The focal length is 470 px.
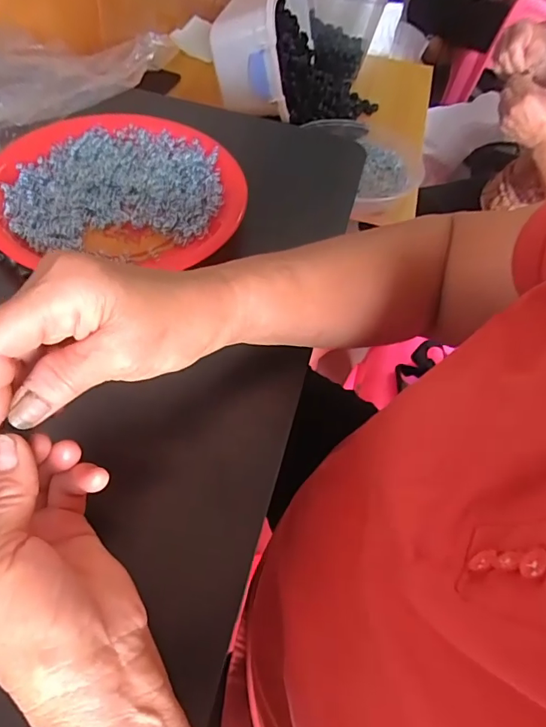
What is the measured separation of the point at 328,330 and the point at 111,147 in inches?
12.18

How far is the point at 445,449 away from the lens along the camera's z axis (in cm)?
25.6

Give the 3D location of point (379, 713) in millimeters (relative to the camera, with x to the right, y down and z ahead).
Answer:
(41, 142, 188)

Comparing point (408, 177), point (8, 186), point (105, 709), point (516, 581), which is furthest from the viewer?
point (408, 177)

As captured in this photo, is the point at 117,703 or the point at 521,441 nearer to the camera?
the point at 117,703

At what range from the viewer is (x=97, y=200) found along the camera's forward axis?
417mm

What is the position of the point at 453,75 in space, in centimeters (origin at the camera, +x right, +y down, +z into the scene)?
(62.0, -103.1, 190.4)

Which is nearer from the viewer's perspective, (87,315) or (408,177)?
(87,315)

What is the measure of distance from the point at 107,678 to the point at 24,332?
14.4 centimetres

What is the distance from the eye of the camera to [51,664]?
0.16 meters

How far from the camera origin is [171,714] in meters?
0.18

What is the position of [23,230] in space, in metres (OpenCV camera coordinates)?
(-0.216, -0.113, 0.382)

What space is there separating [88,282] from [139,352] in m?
0.04

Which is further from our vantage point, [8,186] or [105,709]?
[8,186]

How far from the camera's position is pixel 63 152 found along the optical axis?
45.0cm

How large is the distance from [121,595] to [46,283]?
141mm

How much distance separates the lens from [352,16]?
1170mm

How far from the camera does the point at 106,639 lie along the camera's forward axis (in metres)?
0.17

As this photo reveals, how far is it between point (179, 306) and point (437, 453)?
153 mm

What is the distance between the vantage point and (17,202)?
15.85 inches

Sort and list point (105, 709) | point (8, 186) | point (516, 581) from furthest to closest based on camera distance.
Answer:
point (8, 186), point (516, 581), point (105, 709)

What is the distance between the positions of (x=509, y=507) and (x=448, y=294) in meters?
0.17

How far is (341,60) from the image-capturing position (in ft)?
3.63
